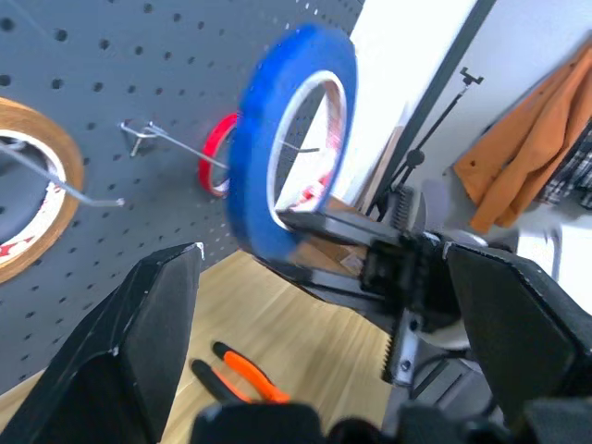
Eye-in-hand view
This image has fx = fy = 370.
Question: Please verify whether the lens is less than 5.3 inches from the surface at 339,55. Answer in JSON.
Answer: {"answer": false}

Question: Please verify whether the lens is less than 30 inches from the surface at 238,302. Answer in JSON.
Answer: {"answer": true}

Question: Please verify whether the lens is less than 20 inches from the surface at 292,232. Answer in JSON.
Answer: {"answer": true}

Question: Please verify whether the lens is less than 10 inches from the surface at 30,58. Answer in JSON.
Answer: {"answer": true}

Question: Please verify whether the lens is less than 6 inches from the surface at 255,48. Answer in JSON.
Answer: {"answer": false}

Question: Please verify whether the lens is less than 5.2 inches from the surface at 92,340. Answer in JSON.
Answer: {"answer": true}

